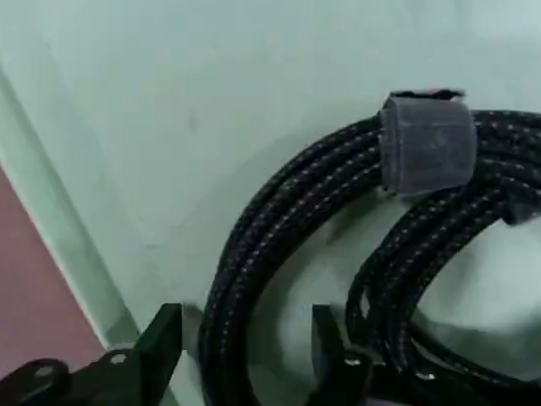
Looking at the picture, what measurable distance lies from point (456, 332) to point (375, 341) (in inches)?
1.78

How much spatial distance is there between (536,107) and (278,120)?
0.09m

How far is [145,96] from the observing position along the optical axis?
0.435 feet

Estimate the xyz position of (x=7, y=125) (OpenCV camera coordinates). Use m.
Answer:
(-0.092, -0.027, 0.132)

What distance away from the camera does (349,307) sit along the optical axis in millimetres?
137

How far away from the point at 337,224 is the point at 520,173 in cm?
5.9

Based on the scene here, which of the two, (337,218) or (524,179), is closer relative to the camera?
(524,179)

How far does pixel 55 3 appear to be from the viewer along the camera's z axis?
0.12 m

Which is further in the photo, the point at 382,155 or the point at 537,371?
the point at 537,371

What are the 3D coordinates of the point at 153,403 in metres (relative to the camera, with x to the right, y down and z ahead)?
(-0.035, 0.060, 0.115)

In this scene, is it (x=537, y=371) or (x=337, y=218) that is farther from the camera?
(x=537, y=371)

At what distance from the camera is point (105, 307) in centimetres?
15.3

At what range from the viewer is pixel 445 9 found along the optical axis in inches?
5.02

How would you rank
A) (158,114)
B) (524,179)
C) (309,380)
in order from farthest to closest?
(309,380)
(158,114)
(524,179)

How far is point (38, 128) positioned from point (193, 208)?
0.200ft

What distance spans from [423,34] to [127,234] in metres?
0.13

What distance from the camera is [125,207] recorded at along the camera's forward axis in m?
0.14

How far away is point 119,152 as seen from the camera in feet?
0.45

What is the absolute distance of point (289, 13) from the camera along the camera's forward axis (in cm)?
12.6

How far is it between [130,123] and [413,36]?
102 mm

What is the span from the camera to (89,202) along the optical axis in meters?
0.14

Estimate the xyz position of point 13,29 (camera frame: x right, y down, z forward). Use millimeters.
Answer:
(-85, -57, 125)

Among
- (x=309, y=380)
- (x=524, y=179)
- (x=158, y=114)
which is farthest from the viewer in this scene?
(x=309, y=380)
